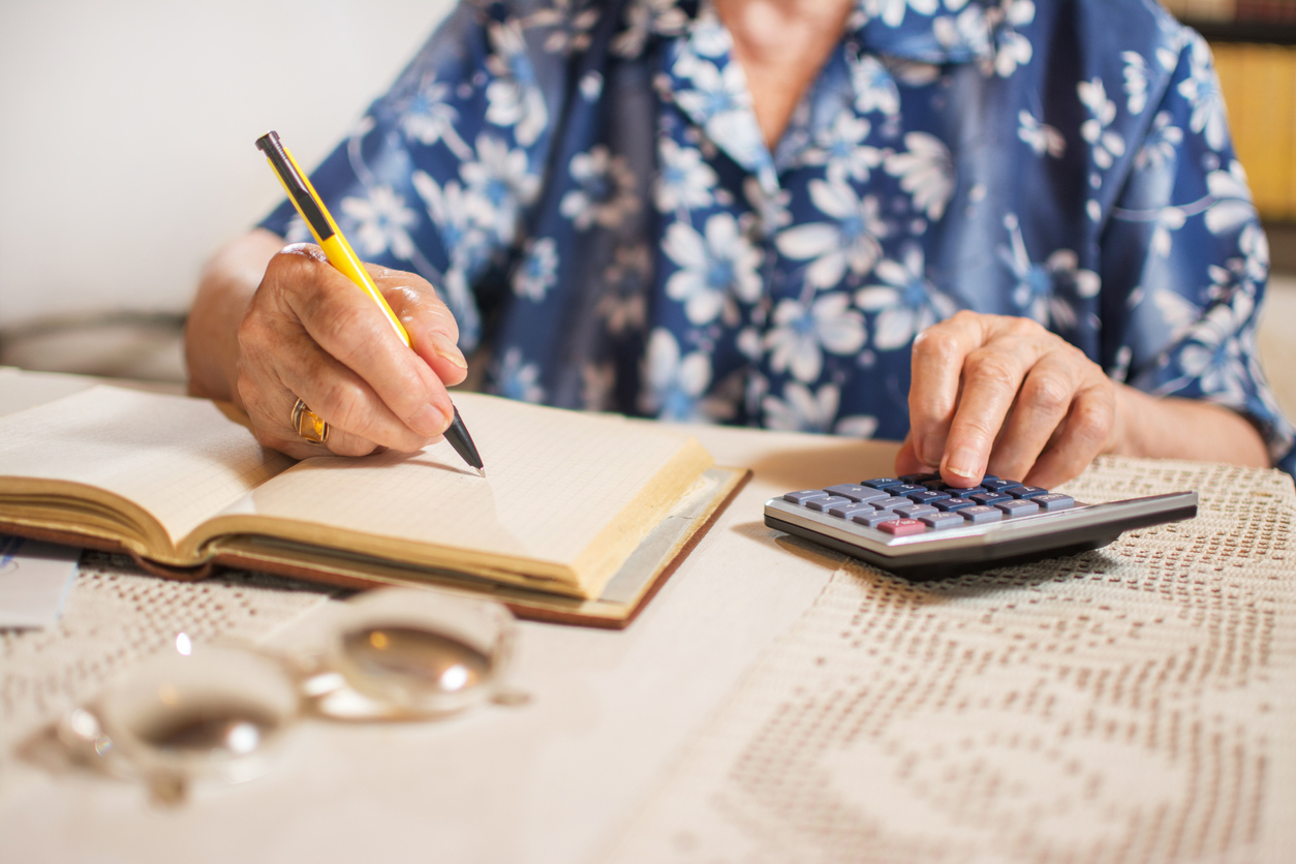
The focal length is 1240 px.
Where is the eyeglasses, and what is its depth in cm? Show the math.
Position in the image: (276, 693)
Edges: (70, 747), (510, 631)
Apparent span = sqrt((510 - 70)^2 + (747 - 631)^2) = 455 px
Real span: about 11.5 cm
Distance from the camera = focal length * real span / apparent span = 1240 * 11.5 / 455 = 31.3 cm
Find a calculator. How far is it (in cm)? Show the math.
Position in the image: (959, 521)
Edges: (765, 521), (1197, 513)
Apparent span = sqrt((1197 - 765)^2 + (521 - 513)^2) = 432 px
Real span: about 13.7 cm
Distance from the camera = focal length * real span / apparent span = 1240 * 13.7 / 432 = 39.3 cm
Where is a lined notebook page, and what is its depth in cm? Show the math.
Position in the image: (491, 511)
Edges: (239, 511), (698, 468)
Apparent span = sqrt((698 - 239)^2 + (511 - 468)^2) = 461 px
Real span: about 15.4 cm
Distance from the camera = focal length * real span / apparent span = 1240 * 15.4 / 461 = 41.4 cm
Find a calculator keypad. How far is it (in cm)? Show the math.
Position in the image: (928, 502)
Edges: (785, 500), (1073, 502)
Apparent span = sqrt((1073 - 785)^2 + (502 - 500)^2) = 288 px
Real span: about 9.6 cm
Distance from the camera = focal length * real span / apparent span = 1240 * 9.6 / 288 = 41.3 cm
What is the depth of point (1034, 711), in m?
0.324
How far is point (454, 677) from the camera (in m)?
0.324
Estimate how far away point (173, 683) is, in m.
0.308
